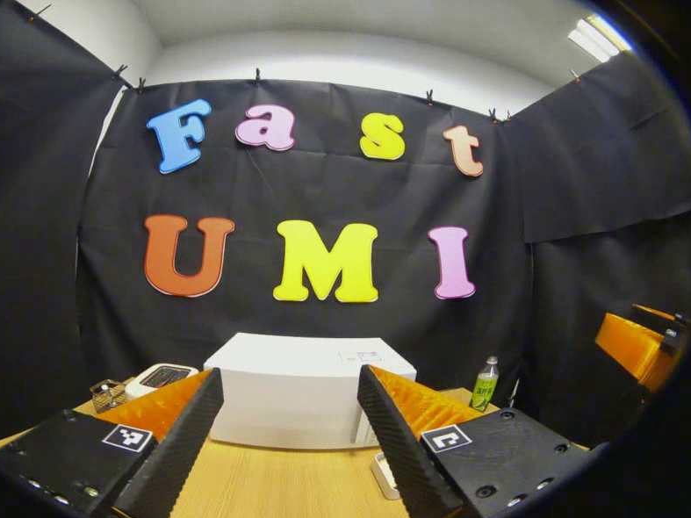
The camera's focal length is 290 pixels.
Need to know the nearer one: the point at x=436, y=413 or the point at x=97, y=266. Reply in plain English.
Looking at the point at x=436, y=413 and the point at x=97, y=266, what sits nearer the lens is the point at x=436, y=413.
At what distance from the camera does the point at x=383, y=224 appear? I need it in millimetres. Reply in plain English.
The distance from the camera to the point at x=383, y=224 is 1051 mm.
From this vantage point, how far off is the point at x=323, y=209? I need it in millimetres. Reply in plain English.
The camera depth at the point at x=323, y=209 is 1010 mm.
Give me the depth of the point at x=476, y=419. I need it in millimetres. Reply in plain English.
From the lens, the point at x=476, y=419 is about 79 mm away.
Give me the range from the camera to the point at x=54, y=237. I need it in millimetres. Reply in plain English.
Seen from the camera, the point at x=54, y=237 lies at a depth of 532 mm.
I'd like the distance from the camera to the point at x=435, y=224. I need it in millimetres. Reply in plain English.
The point at x=435, y=224 lies at roughly 1090 mm from the camera.
How far off is the point at x=476, y=419 from the point at x=435, y=224? I need it in millimetres. Reply in plain English.
The 3D distance between the point at x=435, y=224 and the point at x=476, y=419 comes to 1082 mm.
Tell me the distance between the point at x=383, y=224 and the point at x=97, y=266. I need it in millimetres. Reply in plain English.
distance from the point at x=383, y=224 to the point at x=97, y=266 is roughly 1063 mm
